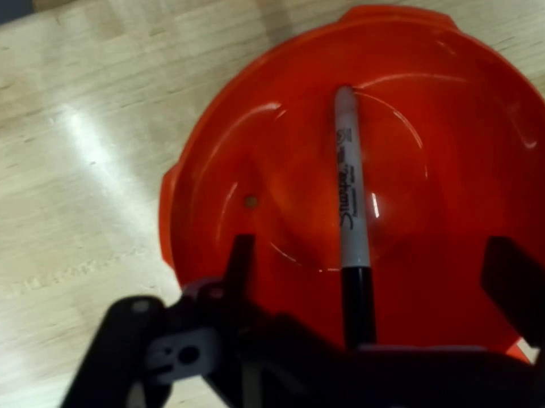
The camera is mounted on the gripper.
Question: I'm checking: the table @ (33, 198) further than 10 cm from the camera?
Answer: yes

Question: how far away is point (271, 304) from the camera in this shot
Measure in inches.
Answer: 7.6 in

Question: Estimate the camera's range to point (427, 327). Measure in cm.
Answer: 18.0 cm

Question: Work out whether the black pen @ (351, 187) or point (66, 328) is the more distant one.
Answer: point (66, 328)

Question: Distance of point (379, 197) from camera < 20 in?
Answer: yes

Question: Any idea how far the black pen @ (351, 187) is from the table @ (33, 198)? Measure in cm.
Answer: 16.0 cm

